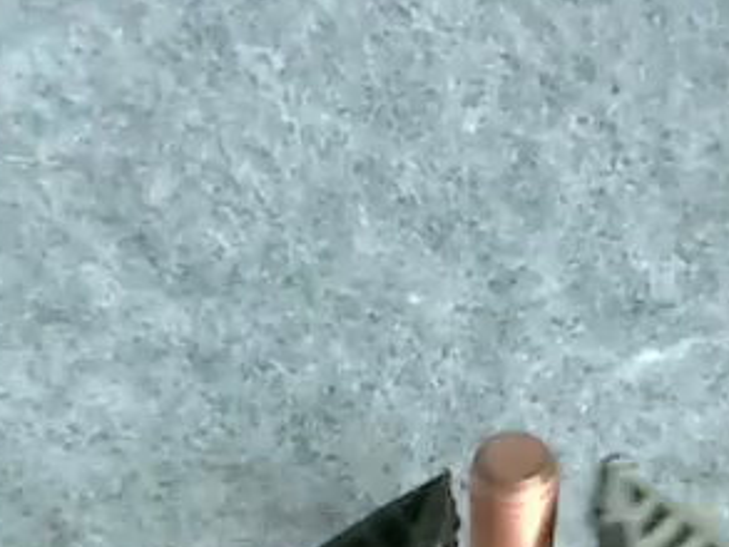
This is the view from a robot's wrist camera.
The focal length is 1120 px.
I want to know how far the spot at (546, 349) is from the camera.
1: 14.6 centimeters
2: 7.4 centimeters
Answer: 1
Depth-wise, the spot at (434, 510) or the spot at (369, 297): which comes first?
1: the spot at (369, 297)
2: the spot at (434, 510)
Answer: 2
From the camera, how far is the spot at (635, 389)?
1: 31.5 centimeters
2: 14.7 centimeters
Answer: 2
